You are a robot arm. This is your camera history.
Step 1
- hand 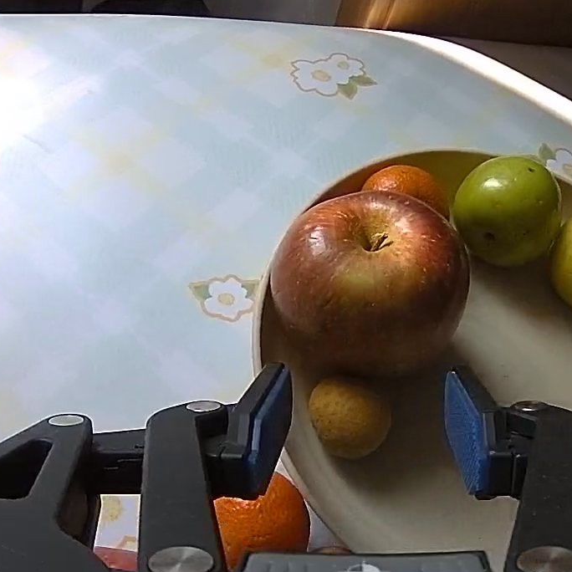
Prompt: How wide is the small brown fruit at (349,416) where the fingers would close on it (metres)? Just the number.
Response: 0.025

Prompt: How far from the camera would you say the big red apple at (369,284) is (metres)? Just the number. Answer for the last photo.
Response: 0.184

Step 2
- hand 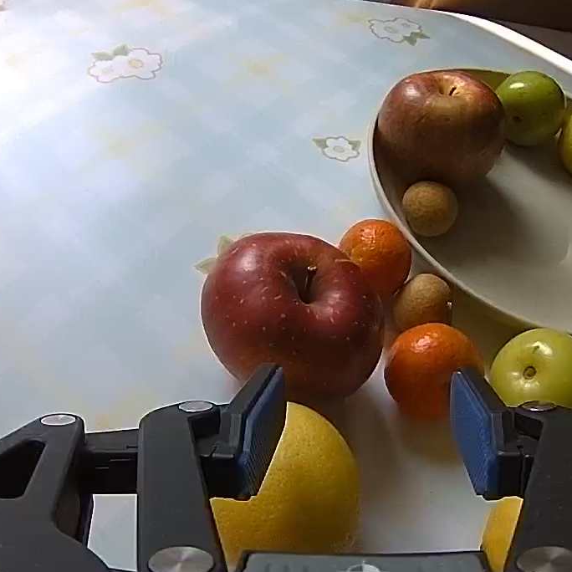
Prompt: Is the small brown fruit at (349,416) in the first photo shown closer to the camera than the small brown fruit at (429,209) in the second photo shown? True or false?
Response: true

